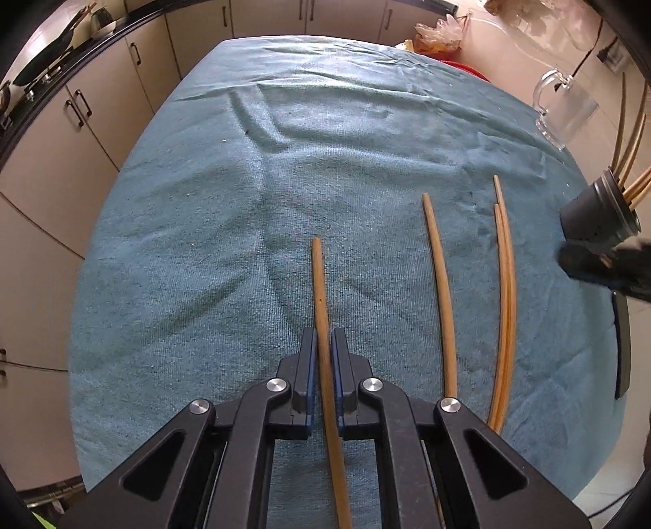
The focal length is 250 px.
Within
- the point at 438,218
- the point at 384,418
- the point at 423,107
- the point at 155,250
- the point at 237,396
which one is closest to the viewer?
the point at 384,418

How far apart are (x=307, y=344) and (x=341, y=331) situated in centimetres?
1.9

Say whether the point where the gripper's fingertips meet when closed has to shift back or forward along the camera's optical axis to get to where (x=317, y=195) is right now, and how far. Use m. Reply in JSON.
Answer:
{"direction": "forward", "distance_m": 0.027}

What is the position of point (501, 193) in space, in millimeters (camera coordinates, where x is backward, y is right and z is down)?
(-181, 167, -73)

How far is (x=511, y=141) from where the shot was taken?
0.739ft

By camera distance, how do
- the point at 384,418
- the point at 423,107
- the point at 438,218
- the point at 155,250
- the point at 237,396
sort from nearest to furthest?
the point at 384,418, the point at 237,396, the point at 155,250, the point at 438,218, the point at 423,107

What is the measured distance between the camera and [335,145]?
17.6 centimetres

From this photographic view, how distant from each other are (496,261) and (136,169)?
0.973ft

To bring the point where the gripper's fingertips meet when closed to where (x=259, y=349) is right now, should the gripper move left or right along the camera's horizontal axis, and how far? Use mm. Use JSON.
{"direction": "left", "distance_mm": 33}

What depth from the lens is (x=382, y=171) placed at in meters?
0.17

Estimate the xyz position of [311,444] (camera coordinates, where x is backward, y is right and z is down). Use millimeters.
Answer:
(-107, -6, 90)

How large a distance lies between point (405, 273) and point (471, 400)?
0.09m

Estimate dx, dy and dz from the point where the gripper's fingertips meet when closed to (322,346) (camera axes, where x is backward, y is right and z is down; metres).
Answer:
(0.007, 0.000, 0.004)

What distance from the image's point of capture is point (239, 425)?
0.193 ft

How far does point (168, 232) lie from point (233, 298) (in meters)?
0.07

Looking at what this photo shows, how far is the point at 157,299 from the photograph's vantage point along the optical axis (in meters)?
0.12

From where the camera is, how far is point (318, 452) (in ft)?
0.35

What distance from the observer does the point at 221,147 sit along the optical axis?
0.17m

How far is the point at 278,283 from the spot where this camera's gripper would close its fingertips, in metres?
0.04

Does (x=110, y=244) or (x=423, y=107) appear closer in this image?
(x=110, y=244)

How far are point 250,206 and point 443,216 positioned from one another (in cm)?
13.4

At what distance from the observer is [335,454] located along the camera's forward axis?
0.10 m

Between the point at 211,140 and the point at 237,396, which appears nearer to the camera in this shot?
the point at 237,396

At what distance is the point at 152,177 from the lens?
0.497ft

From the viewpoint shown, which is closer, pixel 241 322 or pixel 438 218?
pixel 241 322

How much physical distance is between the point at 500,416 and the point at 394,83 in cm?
34.6

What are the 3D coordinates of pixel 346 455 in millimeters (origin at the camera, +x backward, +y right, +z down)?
(-107, 12, 98)
